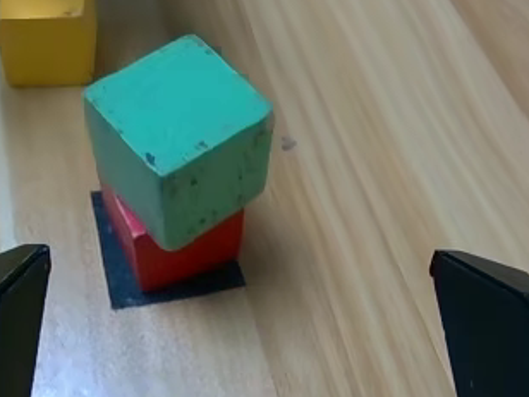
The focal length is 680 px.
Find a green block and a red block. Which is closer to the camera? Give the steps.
Green block: at (181, 126), depth ≈ 19.0 cm
Red block: at (157, 268), depth ≈ 24.1 cm
Depths: 19.0 < 24.1
Closer to the camera: green block
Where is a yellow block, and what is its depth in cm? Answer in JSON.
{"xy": [43, 11], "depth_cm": 28.4}
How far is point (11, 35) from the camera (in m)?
0.287
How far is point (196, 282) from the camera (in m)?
0.254
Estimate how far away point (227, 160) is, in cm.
19.4
